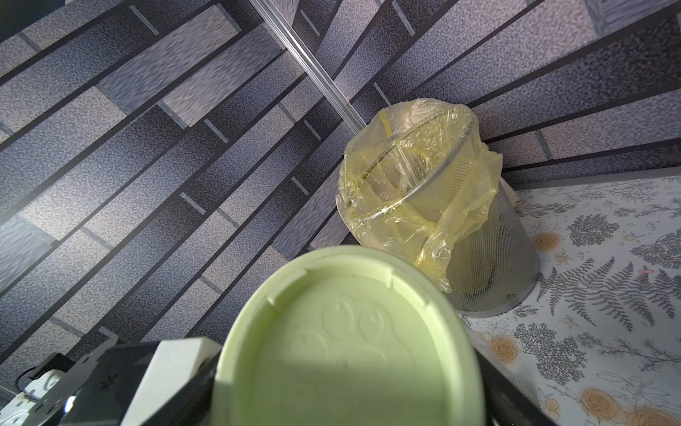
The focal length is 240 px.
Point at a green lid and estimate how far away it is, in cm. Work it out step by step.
Position in the image: (393, 342)
Edge pixels: (228, 335), (466, 335)
Apparent size = 466 − 228 = 238 px
True size ≈ 7.8 cm
Distance from the camera = focal length × true size / apparent size = 240 × 7.8 / 238 = 7.9 cm
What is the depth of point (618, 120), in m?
0.384
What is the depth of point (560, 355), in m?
0.305
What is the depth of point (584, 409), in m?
0.262
